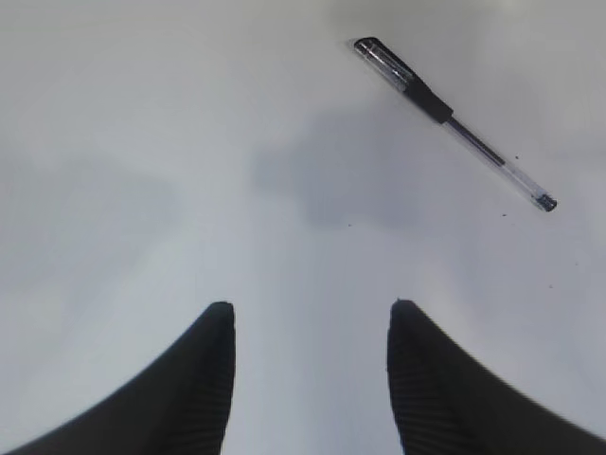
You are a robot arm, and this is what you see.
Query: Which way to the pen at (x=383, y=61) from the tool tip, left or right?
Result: Right
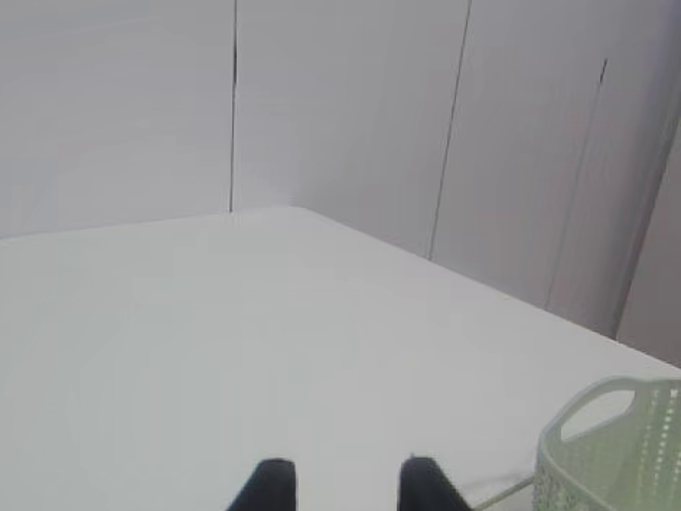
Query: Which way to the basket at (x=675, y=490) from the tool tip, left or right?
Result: Right
